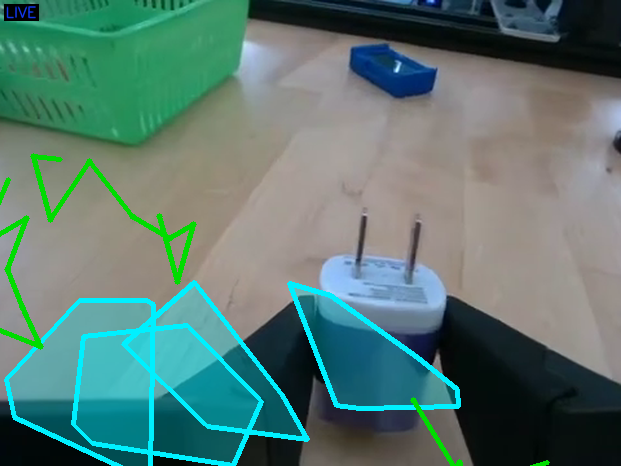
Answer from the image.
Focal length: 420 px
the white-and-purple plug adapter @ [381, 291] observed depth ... 9.4 cm
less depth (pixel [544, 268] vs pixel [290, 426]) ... Pixel [290, 426]
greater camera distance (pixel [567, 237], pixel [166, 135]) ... Pixel [166, 135]
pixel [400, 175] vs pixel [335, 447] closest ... Pixel [335, 447]
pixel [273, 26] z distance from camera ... 39.9 cm
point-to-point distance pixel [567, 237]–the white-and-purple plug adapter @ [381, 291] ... 12.7 cm
